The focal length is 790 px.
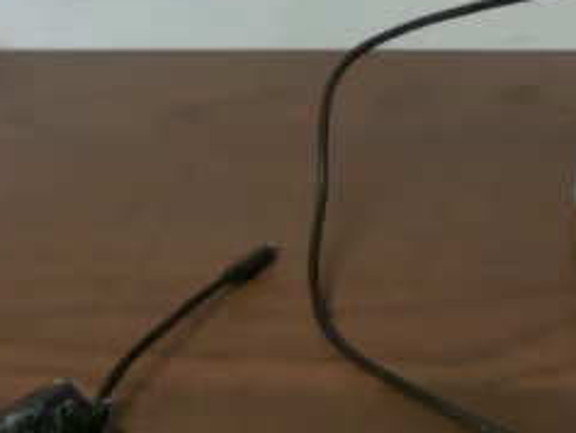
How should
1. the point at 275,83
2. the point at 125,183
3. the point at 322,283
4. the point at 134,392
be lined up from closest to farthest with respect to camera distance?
the point at 134,392 → the point at 322,283 → the point at 125,183 → the point at 275,83

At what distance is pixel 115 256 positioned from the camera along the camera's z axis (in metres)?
0.42

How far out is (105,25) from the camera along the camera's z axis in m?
0.62

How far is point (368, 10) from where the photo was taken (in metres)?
0.58

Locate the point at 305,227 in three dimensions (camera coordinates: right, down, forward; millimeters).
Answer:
(11, 5, 425)

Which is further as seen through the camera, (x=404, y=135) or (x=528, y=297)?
(x=404, y=135)

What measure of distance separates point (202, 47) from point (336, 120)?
0.15m

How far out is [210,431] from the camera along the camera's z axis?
1.059 feet

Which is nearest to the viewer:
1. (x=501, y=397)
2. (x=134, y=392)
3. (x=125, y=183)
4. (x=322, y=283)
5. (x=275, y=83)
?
(x=501, y=397)

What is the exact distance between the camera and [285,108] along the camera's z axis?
54.0 cm

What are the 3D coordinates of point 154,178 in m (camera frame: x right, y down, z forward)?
(-0.073, -0.023, 0.484)

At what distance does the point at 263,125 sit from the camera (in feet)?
1.72

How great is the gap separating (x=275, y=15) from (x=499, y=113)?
0.19 meters

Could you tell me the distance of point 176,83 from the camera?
0.59 metres

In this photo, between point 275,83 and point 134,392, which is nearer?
point 134,392

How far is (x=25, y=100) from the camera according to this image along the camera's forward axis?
59.3 centimetres

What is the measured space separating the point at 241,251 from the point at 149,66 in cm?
25.7

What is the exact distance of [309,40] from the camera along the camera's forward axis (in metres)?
0.60

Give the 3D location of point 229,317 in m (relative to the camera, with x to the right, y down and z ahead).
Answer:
(-0.024, 0.045, 0.376)

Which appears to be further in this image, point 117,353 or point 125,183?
point 125,183

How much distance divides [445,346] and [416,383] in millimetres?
24

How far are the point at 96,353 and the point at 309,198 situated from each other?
0.14 m

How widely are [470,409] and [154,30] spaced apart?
0.41m
